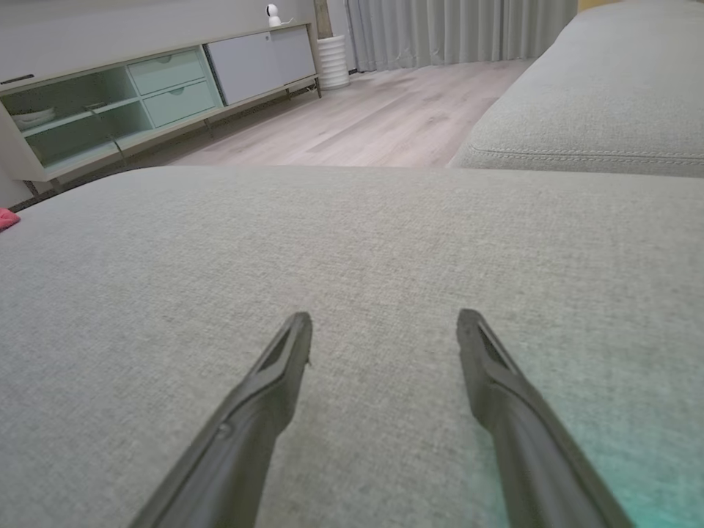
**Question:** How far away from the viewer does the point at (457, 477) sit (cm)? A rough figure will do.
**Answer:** The point at (457, 477) appears at a camera distance of 8 cm.

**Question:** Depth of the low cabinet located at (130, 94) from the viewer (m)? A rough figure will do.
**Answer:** Along the camera's viewing axis, the low cabinet located at (130, 94) is 1.81 m out.

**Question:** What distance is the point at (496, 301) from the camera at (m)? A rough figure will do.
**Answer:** Measured from the camera, the point at (496, 301) is 0.12 m away.

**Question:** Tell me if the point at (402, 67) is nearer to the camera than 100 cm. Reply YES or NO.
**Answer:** NO.

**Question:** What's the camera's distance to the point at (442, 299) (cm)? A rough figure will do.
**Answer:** The point at (442, 299) lies at roughly 13 cm from the camera.

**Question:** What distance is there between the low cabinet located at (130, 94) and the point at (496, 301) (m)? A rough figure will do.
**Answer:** A string stretched from the low cabinet located at (130, 94) to the point at (496, 301) would measure 2.16 m.

